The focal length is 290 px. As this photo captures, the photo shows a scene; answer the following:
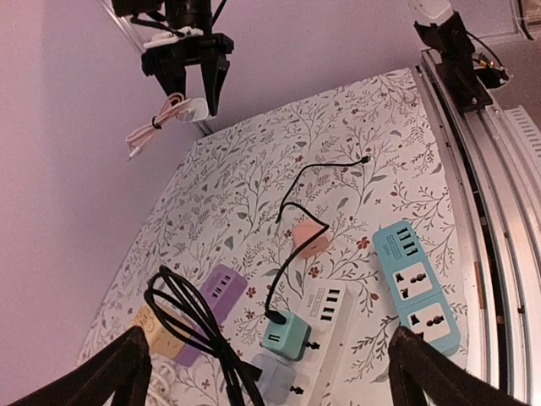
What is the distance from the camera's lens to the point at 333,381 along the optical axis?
0.252m

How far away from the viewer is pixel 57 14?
0.528 meters

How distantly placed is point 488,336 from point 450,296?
0.062 m

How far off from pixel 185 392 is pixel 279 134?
0.559m

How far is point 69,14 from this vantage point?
1.850 ft

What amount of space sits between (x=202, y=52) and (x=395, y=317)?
36.0 cm

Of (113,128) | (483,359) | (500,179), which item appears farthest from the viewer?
(113,128)

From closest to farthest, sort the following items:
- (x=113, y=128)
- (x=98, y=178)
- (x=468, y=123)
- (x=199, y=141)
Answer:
(x=468, y=123) < (x=98, y=178) < (x=113, y=128) < (x=199, y=141)

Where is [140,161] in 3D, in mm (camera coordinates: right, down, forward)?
(-358, -103, 754)

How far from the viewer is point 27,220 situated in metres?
0.465

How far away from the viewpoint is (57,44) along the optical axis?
1.767 feet

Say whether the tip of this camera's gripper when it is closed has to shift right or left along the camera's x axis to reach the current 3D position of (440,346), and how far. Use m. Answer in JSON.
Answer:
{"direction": "right", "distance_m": 0.150}

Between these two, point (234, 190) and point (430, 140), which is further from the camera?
point (234, 190)

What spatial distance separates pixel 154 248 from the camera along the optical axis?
0.617m

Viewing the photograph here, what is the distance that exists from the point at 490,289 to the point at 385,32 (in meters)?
0.635

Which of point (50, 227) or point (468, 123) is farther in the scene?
point (50, 227)

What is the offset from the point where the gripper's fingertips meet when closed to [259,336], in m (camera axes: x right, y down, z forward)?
(-0.012, 0.121, 0.244)

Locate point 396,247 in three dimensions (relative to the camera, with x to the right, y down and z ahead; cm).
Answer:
(14.0, 5.3, 29.1)

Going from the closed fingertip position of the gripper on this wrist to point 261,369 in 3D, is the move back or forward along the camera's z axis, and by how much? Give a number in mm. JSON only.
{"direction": "forward", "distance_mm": 136}

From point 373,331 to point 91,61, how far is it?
34.39 inches

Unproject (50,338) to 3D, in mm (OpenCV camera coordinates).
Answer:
(-470, 302, 449)

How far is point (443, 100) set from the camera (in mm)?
480

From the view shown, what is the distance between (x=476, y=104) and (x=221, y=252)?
51.1 cm

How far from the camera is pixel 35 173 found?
49.4 centimetres

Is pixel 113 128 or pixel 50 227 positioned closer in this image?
pixel 50 227

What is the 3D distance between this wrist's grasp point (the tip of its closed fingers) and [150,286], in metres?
0.134

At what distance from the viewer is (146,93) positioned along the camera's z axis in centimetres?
79.6
